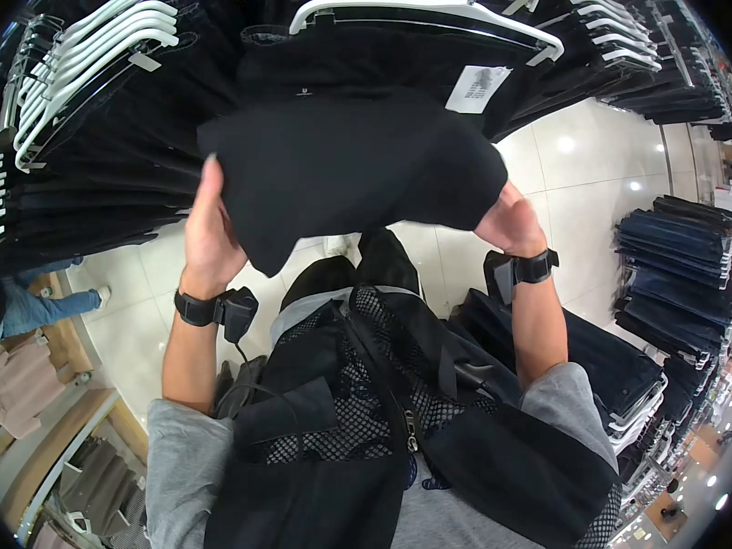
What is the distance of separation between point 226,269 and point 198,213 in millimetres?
82

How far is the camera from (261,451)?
0.738 feet

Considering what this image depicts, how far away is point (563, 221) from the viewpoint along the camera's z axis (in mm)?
1314

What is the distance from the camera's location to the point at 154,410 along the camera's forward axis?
9.70 inches

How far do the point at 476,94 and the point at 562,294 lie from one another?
152.6 cm

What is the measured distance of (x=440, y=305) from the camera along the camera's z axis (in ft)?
4.80

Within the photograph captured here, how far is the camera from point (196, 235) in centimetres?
20.9

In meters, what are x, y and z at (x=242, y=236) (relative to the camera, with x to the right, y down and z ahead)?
(-0.109, -0.034, 0.231)

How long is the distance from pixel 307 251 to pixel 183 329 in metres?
1.04

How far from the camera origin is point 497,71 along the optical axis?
30.5 cm

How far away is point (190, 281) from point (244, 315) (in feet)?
0.23

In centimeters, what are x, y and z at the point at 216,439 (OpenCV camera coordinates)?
(-17.2, 19.1, 24.9)

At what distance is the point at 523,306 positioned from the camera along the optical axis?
328mm

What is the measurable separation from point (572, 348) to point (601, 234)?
1.19m

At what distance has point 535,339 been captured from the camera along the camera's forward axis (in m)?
0.33

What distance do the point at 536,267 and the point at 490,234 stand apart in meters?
0.07

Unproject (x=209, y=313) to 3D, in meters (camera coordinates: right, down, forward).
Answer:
(-0.174, 0.043, 0.277)

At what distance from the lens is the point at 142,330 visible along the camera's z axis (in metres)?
1.24
